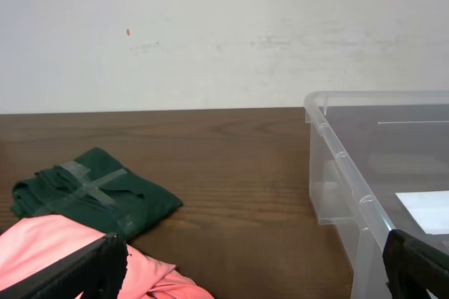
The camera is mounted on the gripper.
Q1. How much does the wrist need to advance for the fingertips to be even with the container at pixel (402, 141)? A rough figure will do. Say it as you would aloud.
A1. twenty-five centimetres

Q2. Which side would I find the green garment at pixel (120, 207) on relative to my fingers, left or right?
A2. left

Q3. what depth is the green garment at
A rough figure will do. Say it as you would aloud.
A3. thirty centimetres

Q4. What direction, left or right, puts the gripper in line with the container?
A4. right

